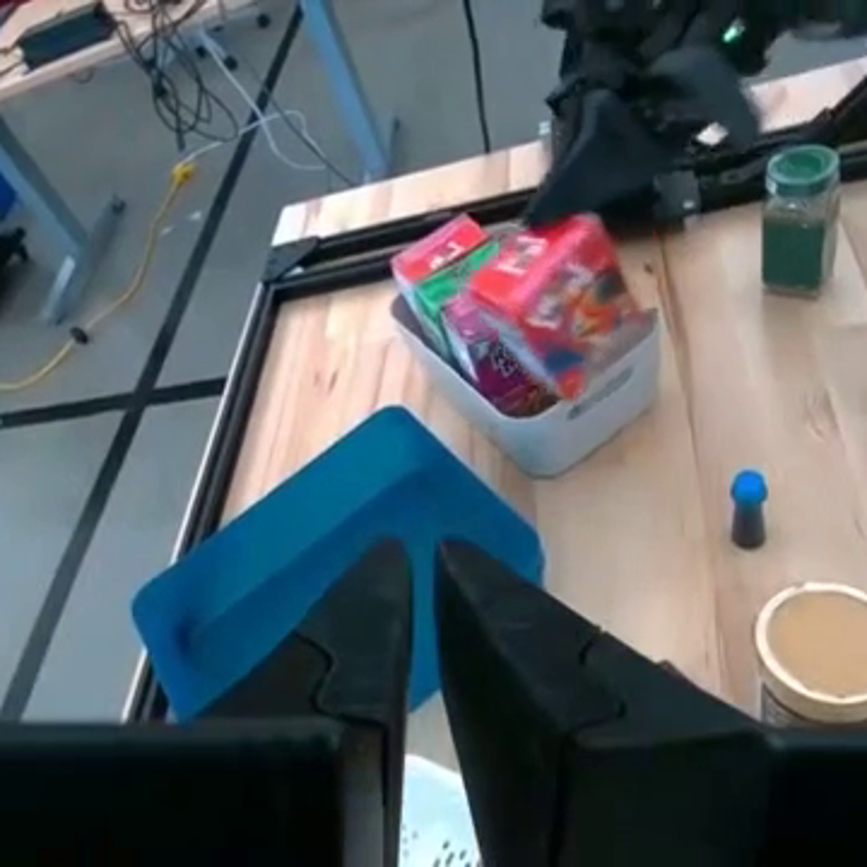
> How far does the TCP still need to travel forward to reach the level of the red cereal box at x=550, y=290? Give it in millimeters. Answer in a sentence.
Measured along the approach axis, the fingertips are short of the red cereal box at x=550, y=290 by 373 mm.
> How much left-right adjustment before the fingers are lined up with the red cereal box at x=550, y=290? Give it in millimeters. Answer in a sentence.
Measured left/right from the fingertips, the red cereal box at x=550, y=290 sits 107 mm right.
